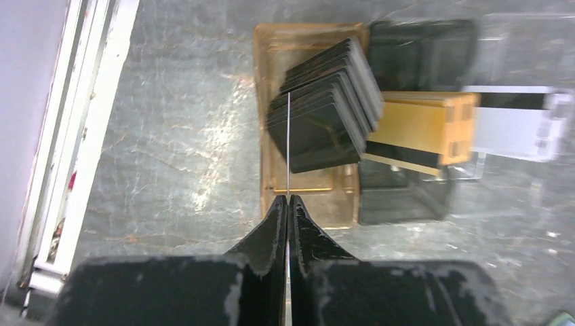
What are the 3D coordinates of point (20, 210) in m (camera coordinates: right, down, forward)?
(-0.304, 0.052, 0.324)

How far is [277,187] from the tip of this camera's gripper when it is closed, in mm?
157

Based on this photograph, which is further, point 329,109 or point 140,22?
point 140,22

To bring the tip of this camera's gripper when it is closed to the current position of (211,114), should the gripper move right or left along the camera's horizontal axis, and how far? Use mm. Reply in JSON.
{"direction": "left", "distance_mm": 74}

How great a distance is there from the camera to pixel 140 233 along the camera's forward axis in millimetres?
313

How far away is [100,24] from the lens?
0.258 meters

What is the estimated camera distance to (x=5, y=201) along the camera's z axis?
12.18 inches

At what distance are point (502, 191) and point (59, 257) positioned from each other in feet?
1.653

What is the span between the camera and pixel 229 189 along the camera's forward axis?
0.303 meters

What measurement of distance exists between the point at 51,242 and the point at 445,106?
42.5 centimetres

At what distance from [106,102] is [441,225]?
36.9 centimetres

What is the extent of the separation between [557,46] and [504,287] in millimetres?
279

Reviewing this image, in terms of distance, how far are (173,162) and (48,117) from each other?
12.7 centimetres

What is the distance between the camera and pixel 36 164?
304 millimetres

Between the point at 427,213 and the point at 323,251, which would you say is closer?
the point at 323,251

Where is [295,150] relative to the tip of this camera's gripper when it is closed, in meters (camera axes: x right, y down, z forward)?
(0.005, -0.030, 0.109)

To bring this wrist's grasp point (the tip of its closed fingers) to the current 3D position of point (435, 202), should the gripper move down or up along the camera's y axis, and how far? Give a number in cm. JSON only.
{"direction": "down", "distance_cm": 2.4}

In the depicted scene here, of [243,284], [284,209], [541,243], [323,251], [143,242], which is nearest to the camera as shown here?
[243,284]

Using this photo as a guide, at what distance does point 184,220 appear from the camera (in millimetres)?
311

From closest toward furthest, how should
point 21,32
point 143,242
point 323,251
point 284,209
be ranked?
1. point 323,251
2. point 284,209
3. point 21,32
4. point 143,242

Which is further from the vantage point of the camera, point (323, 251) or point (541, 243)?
point (541, 243)

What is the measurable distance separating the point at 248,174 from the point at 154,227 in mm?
118

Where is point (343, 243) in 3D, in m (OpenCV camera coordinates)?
(0.058, 0.089, 0.330)

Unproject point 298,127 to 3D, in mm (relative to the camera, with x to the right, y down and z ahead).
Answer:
(5, -30, 241)

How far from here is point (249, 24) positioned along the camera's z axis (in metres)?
0.258

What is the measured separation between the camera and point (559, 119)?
0.762ft

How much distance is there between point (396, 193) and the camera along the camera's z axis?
0.315m
